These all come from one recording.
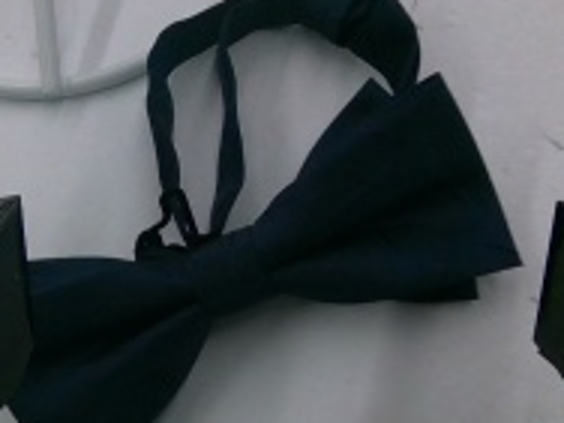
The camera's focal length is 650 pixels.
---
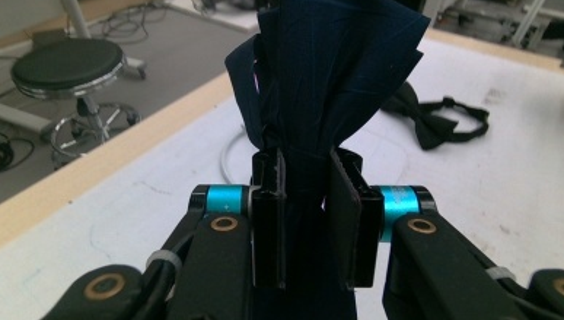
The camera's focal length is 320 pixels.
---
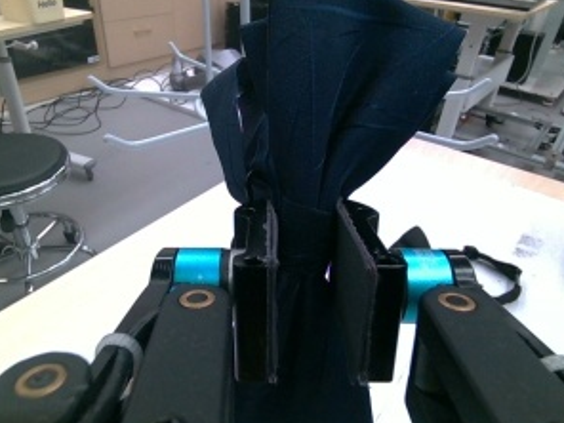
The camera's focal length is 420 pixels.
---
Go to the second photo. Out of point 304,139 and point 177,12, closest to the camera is point 304,139.
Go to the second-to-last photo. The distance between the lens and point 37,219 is 29.1 cm.
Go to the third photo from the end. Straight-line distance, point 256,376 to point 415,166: 6.1 cm.
